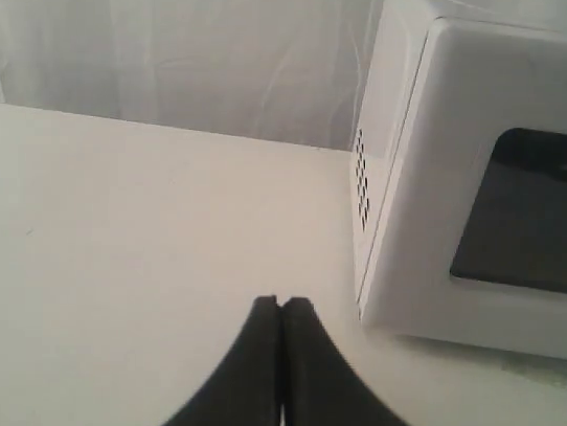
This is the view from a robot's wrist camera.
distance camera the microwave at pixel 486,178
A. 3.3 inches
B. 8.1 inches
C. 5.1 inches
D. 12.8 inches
D.
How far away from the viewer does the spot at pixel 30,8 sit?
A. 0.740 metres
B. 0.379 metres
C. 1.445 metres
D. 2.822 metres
A.
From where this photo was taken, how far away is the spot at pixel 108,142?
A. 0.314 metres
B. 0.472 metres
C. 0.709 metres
C.
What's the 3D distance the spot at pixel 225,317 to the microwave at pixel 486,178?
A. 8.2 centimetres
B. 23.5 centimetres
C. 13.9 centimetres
B.
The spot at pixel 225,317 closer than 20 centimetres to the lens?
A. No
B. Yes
A.
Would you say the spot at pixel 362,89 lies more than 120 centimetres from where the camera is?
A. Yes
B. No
B.
